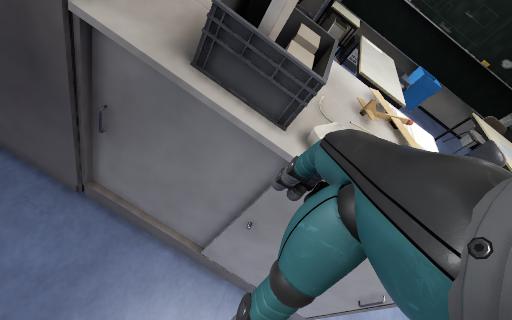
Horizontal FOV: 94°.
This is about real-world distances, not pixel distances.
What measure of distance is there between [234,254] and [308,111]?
706 millimetres

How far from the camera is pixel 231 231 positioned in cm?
95.9

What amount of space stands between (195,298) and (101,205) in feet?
2.19

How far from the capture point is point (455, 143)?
5133mm

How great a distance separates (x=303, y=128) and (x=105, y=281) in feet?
3.54

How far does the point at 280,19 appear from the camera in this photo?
539 millimetres

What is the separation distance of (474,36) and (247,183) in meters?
5.50

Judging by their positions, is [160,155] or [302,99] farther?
[160,155]

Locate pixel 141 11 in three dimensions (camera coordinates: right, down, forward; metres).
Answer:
(-0.309, -0.401, 0.648)

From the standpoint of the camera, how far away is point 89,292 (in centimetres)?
101.4

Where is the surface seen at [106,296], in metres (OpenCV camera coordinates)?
(-0.643, 0.587, 1.033)

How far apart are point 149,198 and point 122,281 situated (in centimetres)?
40.0

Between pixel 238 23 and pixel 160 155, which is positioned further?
pixel 160 155

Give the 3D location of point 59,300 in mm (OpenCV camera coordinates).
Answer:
(-784, 561, 958)

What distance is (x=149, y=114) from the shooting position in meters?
0.74

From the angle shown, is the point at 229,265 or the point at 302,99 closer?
the point at 302,99

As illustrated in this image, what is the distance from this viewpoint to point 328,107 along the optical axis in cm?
86.5

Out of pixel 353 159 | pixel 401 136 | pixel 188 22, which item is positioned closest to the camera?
pixel 353 159

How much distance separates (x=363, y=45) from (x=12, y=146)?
10.295 feet

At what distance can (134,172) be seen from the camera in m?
0.98

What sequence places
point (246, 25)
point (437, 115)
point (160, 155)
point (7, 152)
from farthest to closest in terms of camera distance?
point (437, 115), point (7, 152), point (160, 155), point (246, 25)

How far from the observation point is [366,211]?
0.07 meters

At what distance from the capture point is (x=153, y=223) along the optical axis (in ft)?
3.83
